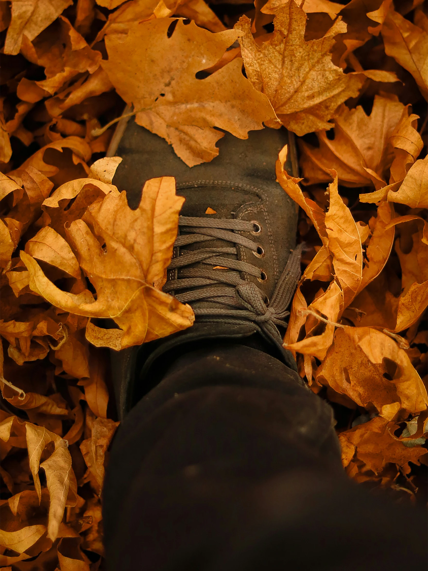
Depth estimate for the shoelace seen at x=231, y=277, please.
About 384 millimetres
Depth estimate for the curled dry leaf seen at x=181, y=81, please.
About 389 millimetres
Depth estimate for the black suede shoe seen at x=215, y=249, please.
About 394 millimetres
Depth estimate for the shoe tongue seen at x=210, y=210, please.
About 409 millimetres
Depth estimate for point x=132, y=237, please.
About 328 millimetres
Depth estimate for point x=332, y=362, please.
About 366 millimetres
